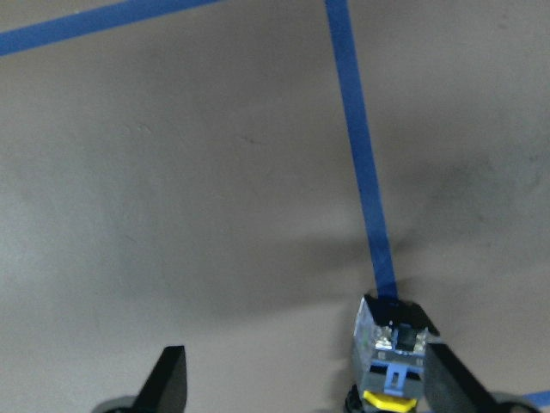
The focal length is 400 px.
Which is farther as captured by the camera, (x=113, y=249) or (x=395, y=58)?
(x=113, y=249)

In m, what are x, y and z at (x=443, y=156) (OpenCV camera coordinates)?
(0.080, -0.024, 0.193)

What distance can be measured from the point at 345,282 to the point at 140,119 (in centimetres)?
13.2

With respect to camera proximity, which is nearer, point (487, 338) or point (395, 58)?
point (395, 58)

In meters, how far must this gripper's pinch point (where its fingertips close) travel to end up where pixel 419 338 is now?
0.053

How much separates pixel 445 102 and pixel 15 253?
23.2 centimetres

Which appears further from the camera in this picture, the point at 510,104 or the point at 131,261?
the point at 131,261

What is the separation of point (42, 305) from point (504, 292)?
24.6 cm

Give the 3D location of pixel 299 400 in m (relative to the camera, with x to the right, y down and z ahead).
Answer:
(0.012, 0.109, 0.222)

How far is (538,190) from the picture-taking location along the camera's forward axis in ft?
0.641

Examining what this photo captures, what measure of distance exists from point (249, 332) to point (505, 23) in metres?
0.196

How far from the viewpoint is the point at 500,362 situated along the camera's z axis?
21.4cm

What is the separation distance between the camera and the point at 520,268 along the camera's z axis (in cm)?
20.3

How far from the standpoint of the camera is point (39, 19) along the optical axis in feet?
0.611

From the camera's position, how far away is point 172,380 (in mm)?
125

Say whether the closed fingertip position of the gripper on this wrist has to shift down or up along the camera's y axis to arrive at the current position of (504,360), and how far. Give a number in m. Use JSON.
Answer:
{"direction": "down", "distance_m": 0.025}

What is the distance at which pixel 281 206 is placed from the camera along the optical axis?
201 mm

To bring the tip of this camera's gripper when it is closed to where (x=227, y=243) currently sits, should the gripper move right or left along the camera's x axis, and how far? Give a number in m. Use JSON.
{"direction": "left", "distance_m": 0.038}

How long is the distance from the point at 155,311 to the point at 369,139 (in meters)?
0.143

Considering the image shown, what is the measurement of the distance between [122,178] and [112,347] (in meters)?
0.095

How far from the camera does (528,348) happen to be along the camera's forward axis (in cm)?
21.2

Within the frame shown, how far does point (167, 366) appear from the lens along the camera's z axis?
0.420ft

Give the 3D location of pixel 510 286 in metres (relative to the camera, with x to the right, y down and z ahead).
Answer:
(0.120, 0.042, 0.205)

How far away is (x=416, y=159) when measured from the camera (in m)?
0.194

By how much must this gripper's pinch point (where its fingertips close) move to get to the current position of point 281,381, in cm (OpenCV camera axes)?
(-1.0, 3.9, 6.0)
